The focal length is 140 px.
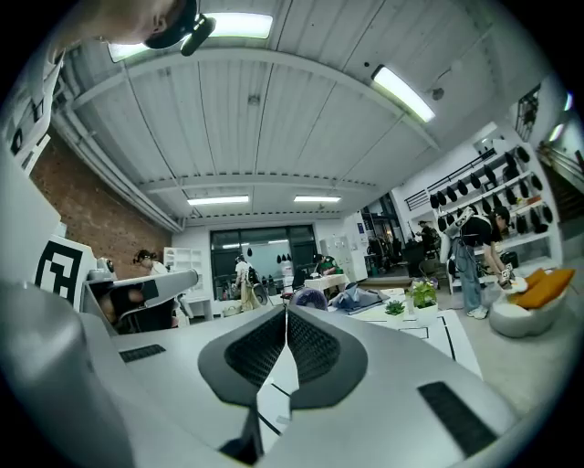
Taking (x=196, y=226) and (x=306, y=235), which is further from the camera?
(x=306, y=235)

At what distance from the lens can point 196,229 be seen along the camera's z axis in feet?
12.374

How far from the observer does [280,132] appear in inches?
66.74

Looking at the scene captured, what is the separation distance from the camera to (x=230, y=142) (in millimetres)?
1694

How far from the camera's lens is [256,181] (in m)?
2.465

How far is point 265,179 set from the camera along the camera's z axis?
2.525 meters

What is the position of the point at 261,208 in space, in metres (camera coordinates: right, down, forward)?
(-0.778, -0.869, 4.007)

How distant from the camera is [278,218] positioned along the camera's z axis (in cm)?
448.3

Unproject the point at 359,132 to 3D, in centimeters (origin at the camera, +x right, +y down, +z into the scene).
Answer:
(113.4, -166.8, 173.2)

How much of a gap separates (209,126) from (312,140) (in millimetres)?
1503

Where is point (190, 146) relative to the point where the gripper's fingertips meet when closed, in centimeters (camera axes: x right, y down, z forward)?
(-142.7, -140.1, 145.3)

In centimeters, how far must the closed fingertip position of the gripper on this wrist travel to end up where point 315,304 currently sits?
48.8

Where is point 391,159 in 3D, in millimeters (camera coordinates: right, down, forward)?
(2219, -1687, 2313)

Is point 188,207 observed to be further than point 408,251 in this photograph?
Yes

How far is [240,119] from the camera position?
138.3 cm

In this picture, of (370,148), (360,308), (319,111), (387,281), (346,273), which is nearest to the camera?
(360,308)

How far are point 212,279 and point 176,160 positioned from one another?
3.245 metres

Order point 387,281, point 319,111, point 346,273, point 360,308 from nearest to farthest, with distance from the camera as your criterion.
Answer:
1. point 360,308
2. point 319,111
3. point 387,281
4. point 346,273

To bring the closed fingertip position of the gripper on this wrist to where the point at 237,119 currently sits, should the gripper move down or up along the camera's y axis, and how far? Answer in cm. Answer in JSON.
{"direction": "up", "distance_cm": 155.8}

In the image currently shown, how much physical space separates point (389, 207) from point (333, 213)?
320.1 centimetres

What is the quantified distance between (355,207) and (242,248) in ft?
13.361

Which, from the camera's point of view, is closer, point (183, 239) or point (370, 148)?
point (370, 148)

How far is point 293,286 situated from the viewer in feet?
11.242

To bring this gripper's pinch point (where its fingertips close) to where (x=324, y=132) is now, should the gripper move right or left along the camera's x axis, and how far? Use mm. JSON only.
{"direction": "right", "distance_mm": 558}

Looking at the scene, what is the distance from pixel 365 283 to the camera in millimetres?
3783

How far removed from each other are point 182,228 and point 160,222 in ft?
2.298

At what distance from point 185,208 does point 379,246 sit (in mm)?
6547
